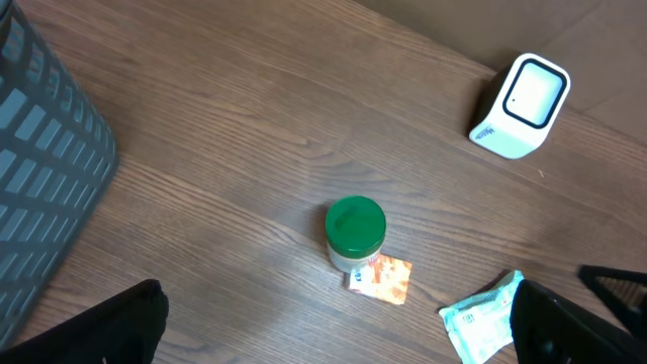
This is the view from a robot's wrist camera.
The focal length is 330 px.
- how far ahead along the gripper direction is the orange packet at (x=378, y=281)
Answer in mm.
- 239 millimetres.
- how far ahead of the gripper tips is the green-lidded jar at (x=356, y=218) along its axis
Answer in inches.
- 9.1 inches.
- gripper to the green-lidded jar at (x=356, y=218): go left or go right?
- Right.
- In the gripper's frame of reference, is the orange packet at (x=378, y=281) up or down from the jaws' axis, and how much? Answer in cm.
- 21.5 centimetres down.
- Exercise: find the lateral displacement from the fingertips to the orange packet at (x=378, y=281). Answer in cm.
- 6.7 centimetres right.
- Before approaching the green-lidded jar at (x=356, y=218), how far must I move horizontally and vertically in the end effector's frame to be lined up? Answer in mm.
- 35 millimetres right; 119 millimetres down.
